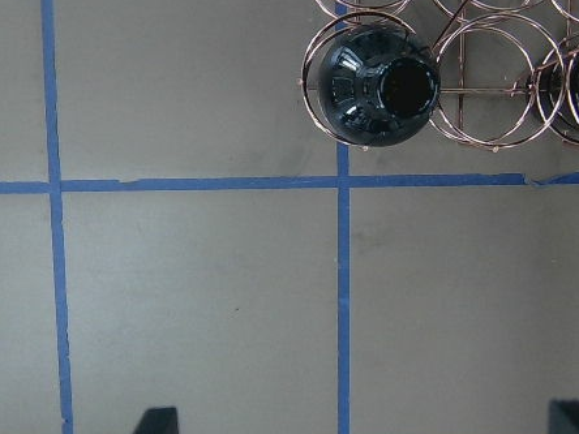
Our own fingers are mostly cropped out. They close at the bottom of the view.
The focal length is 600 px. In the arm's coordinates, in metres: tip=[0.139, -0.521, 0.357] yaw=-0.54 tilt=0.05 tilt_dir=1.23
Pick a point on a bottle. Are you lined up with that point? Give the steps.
Bottle: pixel (377, 73)
Going straight down, the gripper lands at: (335, 245)
Offset right in the picture ~ 0.015 m
Offset up in the picture ~ 0.105 m
Picture right, in the arm's axes = (cos(yaw), sin(yaw)) = (cos(-0.54), sin(-0.54)) = (0.858, -0.514)
Picture up, in the arm's axes = (-sin(yaw), cos(yaw)) = (0.514, 0.858)
Move = offset right * picture right + offset up * picture up = 0.015 * (0.858, -0.514) + 0.105 * (0.514, 0.858) = (0.067, 0.082) m
Target = tip + move = (0.139, -0.521) + (0.067, 0.082) = (0.206, -0.439) m
Distance to move = sqrt(0.067**2 + 0.082**2) = 0.106 m
Lined up (within 0.02 m)? 0.106 >= 0.02, so no
